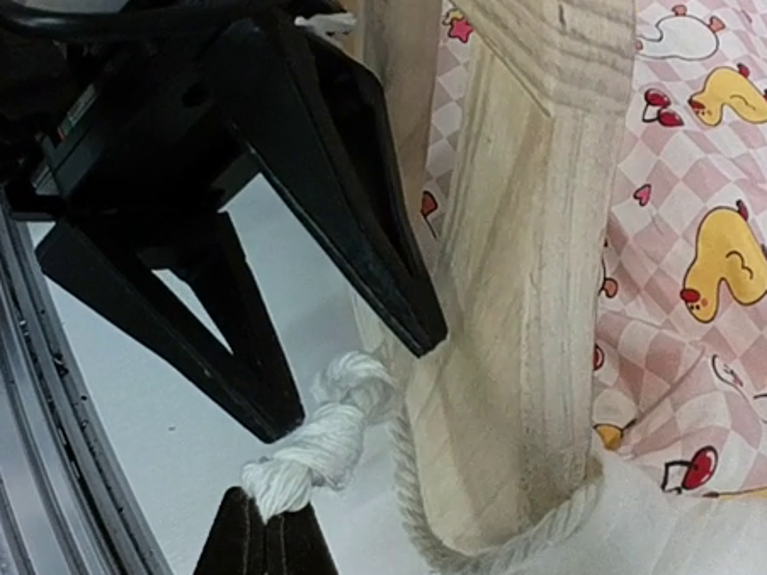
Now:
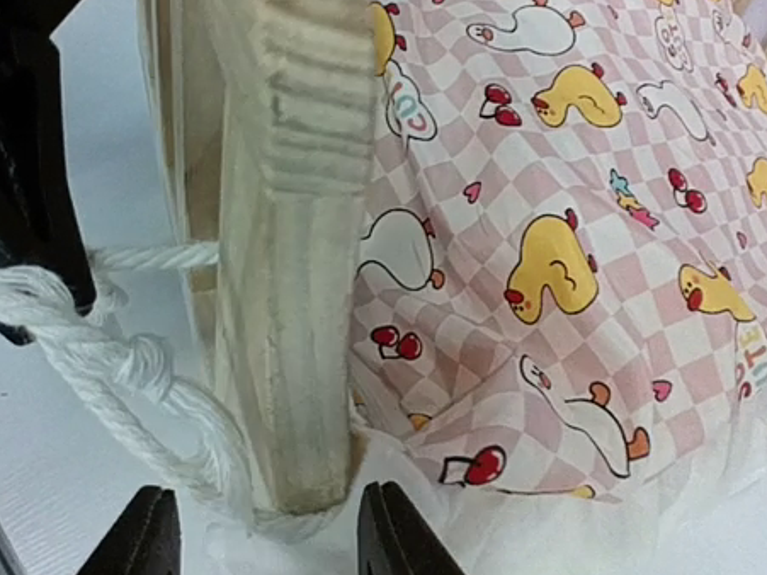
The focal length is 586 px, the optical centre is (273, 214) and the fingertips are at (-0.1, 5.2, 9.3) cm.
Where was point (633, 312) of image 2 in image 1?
out of view
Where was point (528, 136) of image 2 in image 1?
[691, 135]
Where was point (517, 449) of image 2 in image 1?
[726, 448]
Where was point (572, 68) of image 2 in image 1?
[720, 70]
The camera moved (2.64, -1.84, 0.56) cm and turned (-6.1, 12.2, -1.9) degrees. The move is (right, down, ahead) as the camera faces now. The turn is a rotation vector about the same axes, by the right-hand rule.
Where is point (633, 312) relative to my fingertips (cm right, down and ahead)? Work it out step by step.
In image 1: out of view, so can't triangulate
Estimated depth ≈ 18.9 cm
Right of the camera ≈ 13.5 cm
Down from the camera ≈ 3.7 cm
From the fingertips = (right, down, depth) - fingertips = (13.5, 3.7, 18.9) - (-0.1, 5.2, 9.3) = (13.6, -1.5, 9.6) cm
Between the fingers? no
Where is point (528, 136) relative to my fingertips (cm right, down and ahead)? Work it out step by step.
In image 1: (691, 135)
Lens distortion: too large to triangulate
Estimated depth ≈ 22.6 cm
Right of the camera ≈ 10.6 cm
Down from the camera ≈ -3.2 cm
From the fingertips = (right, down, depth) - fingertips = (10.6, -3.2, 22.6) - (-0.1, 5.2, 9.3) = (10.7, -8.4, 13.3) cm
Between the fingers? no
